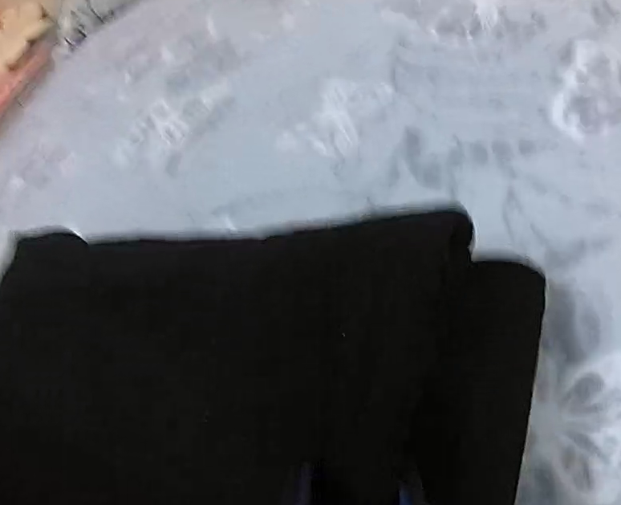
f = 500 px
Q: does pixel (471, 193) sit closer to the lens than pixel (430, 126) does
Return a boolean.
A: true
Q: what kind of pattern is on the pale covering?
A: it has a floral pattern in white and grey tones.
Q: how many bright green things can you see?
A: none
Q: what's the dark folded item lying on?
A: it's lying on a pale bluish-grey surface with a printed design.
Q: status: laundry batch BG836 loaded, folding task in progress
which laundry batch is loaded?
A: the loaded laundry batch is BG836.
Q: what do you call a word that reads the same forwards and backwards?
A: a palindrome
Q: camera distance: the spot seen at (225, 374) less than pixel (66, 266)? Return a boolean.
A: true
